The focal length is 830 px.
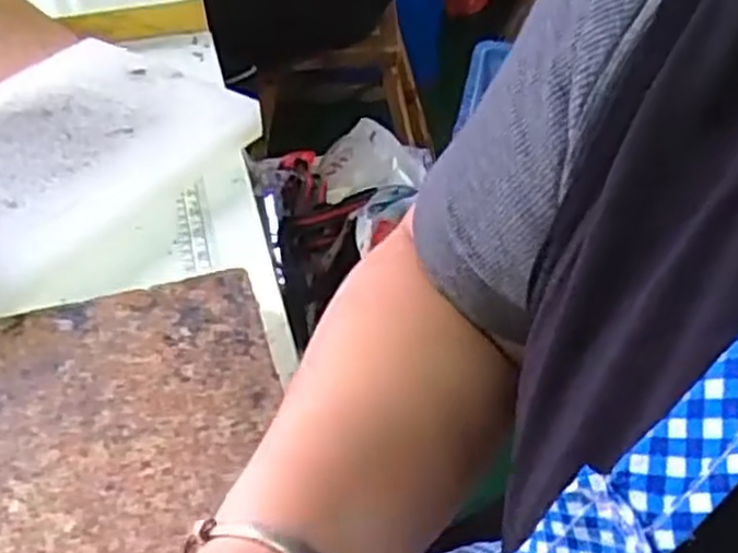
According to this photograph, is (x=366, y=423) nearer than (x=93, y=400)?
Yes

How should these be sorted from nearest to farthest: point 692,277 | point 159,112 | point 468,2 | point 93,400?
point 692,277, point 93,400, point 159,112, point 468,2

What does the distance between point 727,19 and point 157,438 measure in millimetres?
338

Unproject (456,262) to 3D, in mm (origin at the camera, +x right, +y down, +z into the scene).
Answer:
(34, -5, 321)

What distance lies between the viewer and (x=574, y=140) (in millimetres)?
221

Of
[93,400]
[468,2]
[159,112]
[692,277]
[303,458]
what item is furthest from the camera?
[468,2]

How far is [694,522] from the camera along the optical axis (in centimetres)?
16.2

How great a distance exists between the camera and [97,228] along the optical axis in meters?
0.58

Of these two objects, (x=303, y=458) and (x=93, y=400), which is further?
(x=93, y=400)

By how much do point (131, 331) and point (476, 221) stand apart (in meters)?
0.26

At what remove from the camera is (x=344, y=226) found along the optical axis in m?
0.91

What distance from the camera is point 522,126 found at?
25.6cm

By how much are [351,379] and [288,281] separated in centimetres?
64.8

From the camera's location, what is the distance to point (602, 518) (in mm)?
179

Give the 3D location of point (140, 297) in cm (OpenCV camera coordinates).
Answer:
(-13.7, 1.4, 50.2)

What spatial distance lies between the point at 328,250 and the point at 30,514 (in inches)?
22.32

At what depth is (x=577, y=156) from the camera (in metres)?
0.22

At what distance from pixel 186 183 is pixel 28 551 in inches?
12.32

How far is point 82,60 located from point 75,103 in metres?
0.06

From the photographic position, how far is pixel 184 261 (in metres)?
0.57

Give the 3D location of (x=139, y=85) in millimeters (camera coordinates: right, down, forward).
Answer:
(-183, -152, 675)

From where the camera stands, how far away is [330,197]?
3.320 ft

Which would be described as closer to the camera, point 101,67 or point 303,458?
point 303,458
